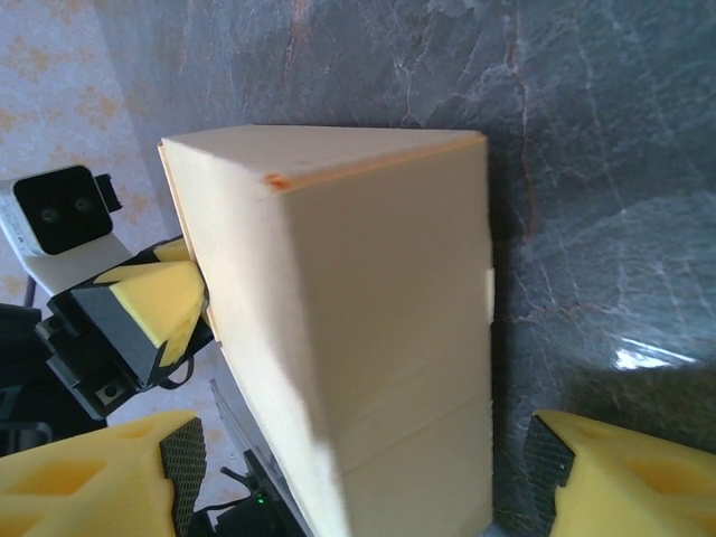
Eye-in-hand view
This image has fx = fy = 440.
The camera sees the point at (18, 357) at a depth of 10 inches.
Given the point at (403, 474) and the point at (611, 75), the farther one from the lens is the point at (403, 474).
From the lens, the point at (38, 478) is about 3 inches away.
